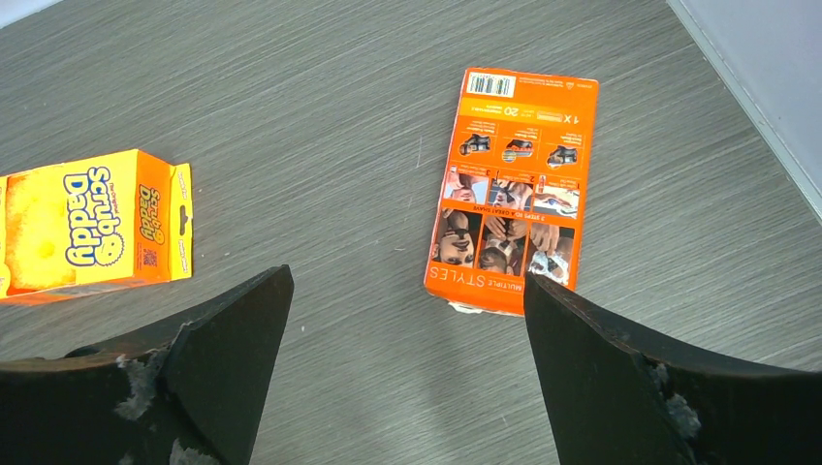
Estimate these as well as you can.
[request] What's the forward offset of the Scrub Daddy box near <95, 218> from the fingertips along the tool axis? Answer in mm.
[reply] Approximately 130 mm
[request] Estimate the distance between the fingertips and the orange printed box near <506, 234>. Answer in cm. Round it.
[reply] Approximately 16 cm
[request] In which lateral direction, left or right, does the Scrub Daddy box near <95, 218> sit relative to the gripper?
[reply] Left
